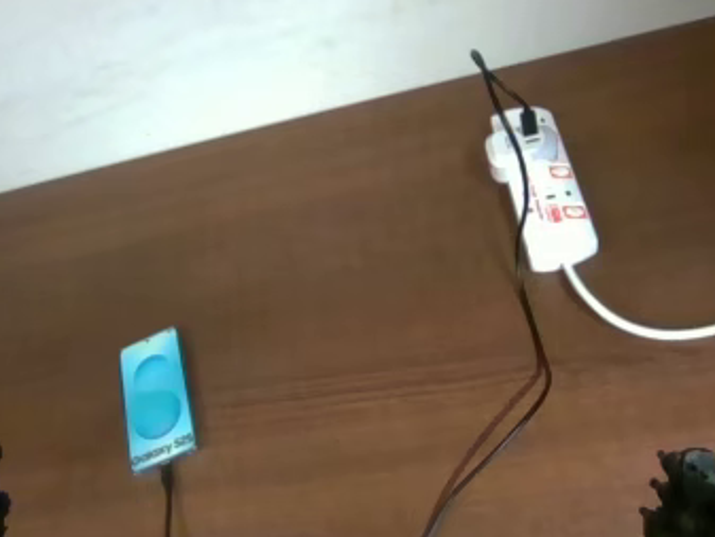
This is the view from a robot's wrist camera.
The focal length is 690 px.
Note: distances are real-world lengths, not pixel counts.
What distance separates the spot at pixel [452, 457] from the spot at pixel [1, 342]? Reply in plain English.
approx 53.8 cm
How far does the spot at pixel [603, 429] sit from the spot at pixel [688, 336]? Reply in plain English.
Roughly 11.2 cm.
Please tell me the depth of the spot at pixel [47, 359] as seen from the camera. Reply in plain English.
Approximately 75.4 cm.
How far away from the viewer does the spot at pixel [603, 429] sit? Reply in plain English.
Close to 56.9 cm.
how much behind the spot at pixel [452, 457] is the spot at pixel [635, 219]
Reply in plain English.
Around 9.5 cm deeper.
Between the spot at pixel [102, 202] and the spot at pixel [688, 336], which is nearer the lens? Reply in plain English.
The spot at pixel [688, 336].
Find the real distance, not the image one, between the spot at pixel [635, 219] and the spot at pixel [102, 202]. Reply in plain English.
About 64.0 cm.
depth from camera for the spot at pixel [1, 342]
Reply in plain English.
I'd say 78.6 cm.
